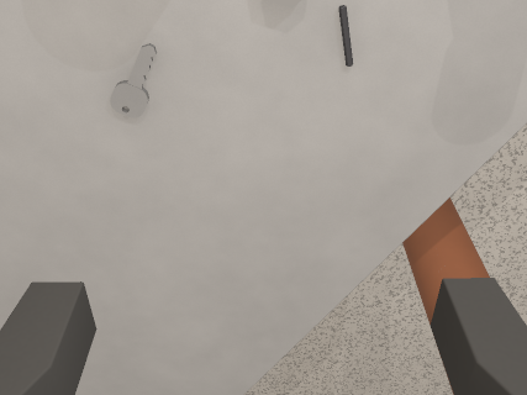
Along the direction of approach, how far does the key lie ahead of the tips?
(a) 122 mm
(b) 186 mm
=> b
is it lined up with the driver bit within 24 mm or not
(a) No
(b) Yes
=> a
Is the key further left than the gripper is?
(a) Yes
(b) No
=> a
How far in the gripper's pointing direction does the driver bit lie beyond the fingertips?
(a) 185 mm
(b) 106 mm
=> a
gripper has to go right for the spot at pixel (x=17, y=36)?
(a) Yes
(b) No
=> b
